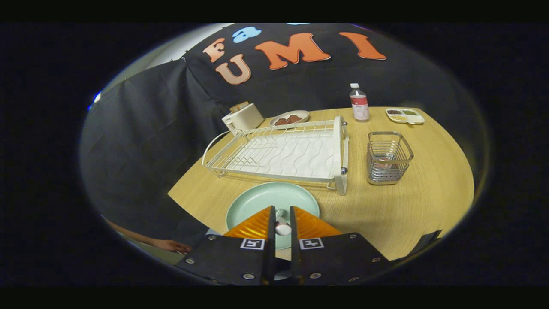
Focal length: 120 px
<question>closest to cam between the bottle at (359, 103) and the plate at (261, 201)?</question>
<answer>the plate</answer>
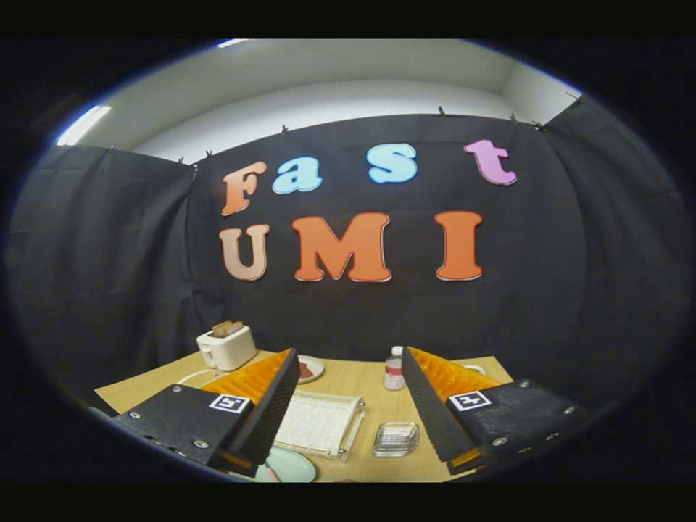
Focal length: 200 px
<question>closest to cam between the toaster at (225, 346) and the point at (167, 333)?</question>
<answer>the toaster at (225, 346)</answer>
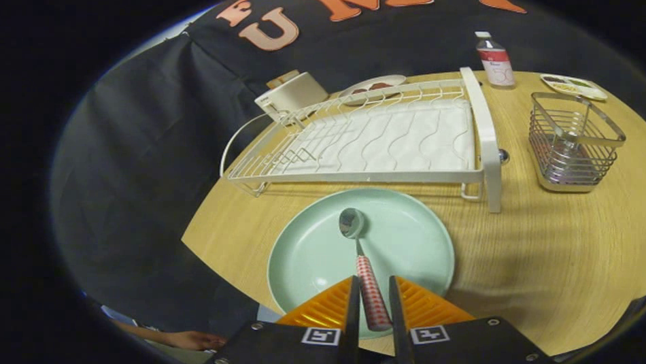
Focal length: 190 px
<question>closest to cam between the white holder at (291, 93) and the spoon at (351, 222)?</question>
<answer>the spoon</answer>
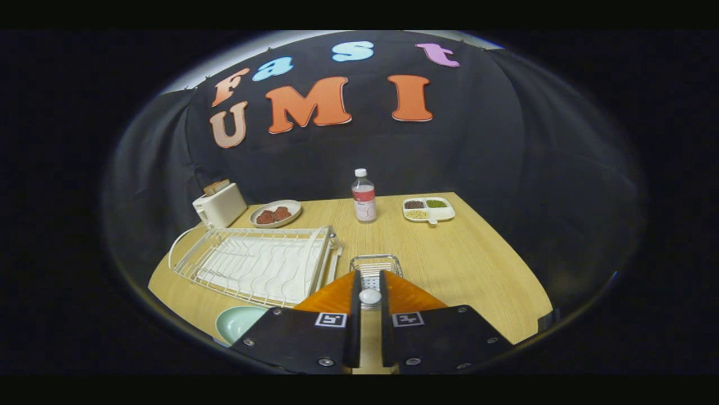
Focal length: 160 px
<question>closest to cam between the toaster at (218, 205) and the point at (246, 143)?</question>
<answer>the toaster at (218, 205)</answer>
